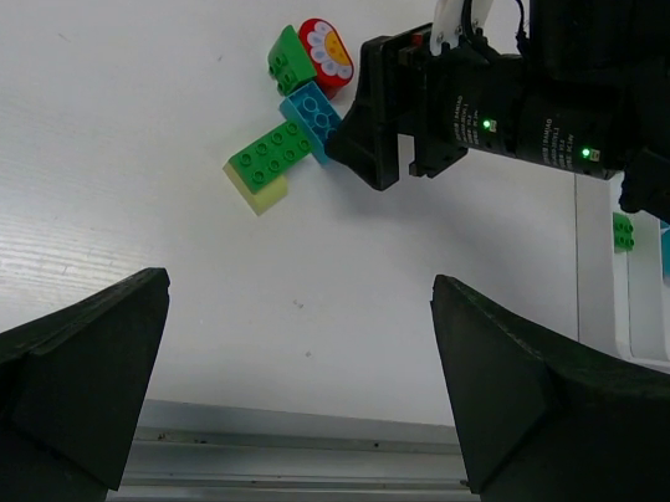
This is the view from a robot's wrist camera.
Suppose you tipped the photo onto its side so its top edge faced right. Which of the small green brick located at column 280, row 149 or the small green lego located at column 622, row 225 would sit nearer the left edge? the small green lego
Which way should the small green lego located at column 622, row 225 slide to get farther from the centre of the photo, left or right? right
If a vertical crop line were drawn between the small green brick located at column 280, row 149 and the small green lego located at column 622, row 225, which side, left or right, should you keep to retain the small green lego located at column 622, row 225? right
